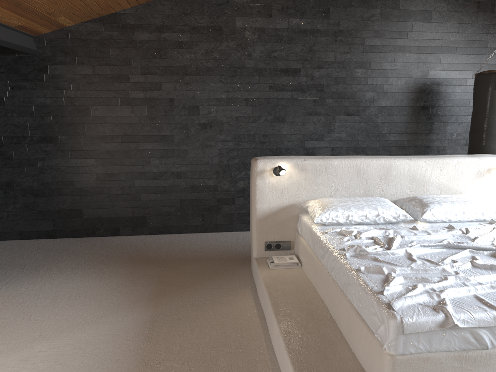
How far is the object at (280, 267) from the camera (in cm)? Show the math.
Edge pixels: (267, 263), (299, 263)
Real size: about 28.2 cm
Apparent size = 299 - 267 = 32 px
Focal length: about 430 px
Depth = focal length * real size / apparent size = 430 * 28.2 / 32 = 378.9 cm
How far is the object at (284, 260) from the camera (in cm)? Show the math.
Edge pixels: (273, 261), (298, 260)
Real size: about 21.6 cm
Apparent size = sqrt((298 - 273)^2 + (261 - 260)^2) = 25 px
Depth = focal length * real size / apparent size = 430 * 21.6 / 25 = 371.5 cm
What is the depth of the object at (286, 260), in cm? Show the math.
Edge pixels: (270, 261), (297, 260)
Real size: about 24.2 cm
Apparent size = sqrt((297 - 270)^2 + (261 - 260)^2) = 27 px
Depth = focal length * real size / apparent size = 430 * 24.2 / 27 = 385.4 cm
